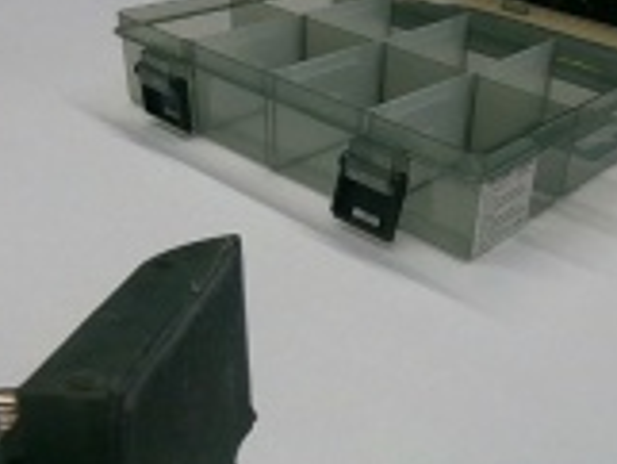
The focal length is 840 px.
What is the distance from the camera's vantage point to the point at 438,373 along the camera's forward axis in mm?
234

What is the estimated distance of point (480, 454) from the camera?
207mm

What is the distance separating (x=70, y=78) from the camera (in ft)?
1.390

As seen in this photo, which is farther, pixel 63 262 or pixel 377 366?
pixel 63 262

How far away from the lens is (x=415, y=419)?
8.61 inches

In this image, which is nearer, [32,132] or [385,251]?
[385,251]

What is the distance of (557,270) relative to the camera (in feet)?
0.916

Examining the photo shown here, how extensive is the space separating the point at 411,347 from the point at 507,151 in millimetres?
73

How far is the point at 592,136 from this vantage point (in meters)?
0.301

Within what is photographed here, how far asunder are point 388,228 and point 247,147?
0.283 feet

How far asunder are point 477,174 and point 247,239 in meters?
0.084

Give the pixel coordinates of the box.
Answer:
[404,101]

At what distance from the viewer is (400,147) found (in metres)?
0.275

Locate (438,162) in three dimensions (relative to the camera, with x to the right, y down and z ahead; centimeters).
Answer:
(4.3, -2.2, 26.7)

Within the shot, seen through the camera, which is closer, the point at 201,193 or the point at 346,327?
the point at 346,327

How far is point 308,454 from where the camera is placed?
0.209 m

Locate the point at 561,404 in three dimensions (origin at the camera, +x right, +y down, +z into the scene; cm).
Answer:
(7.0, 4.8, 22.2)

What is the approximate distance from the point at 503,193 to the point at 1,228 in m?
0.171
